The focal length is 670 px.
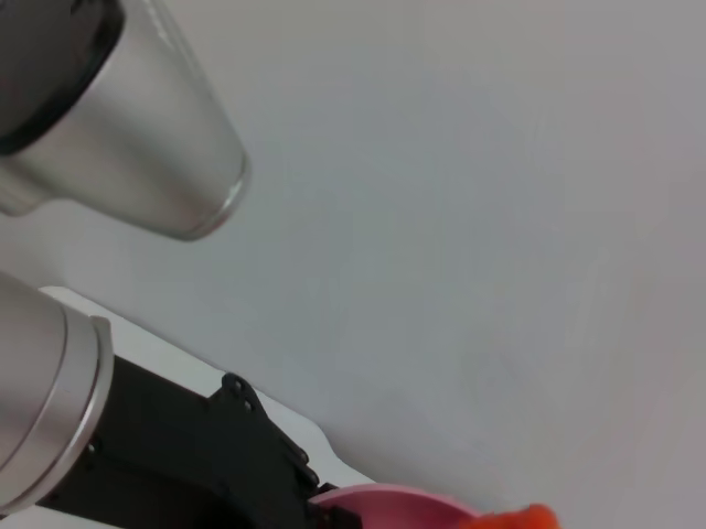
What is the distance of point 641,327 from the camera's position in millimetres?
388

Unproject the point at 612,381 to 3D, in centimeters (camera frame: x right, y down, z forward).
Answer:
(15.3, 7.0, 40.8)

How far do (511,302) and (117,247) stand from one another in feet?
1.26

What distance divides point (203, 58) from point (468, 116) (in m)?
0.21

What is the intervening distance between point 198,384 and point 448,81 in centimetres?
35.7

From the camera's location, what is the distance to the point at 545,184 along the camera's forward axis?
392 mm

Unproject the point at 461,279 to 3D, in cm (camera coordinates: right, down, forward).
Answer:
(6.7, 0.9, 44.4)

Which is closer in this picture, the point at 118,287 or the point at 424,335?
the point at 424,335

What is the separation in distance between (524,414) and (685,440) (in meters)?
0.10

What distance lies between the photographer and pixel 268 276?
1.777ft

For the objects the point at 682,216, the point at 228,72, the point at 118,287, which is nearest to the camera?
the point at 682,216

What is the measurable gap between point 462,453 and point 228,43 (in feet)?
1.12

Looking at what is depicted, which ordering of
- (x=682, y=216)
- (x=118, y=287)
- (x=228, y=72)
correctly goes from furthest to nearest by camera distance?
(x=118, y=287), (x=228, y=72), (x=682, y=216)

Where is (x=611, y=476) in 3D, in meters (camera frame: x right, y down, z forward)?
(0.160, 0.134, 0.429)

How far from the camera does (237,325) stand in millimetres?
585

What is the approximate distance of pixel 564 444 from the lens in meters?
0.44

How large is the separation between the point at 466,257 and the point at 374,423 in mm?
177

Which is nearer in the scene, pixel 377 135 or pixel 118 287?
pixel 377 135

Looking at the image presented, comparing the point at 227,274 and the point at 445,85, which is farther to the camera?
the point at 227,274

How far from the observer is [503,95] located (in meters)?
0.39

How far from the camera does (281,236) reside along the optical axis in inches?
20.41

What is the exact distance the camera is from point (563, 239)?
1.303ft

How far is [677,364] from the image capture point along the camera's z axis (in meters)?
0.38
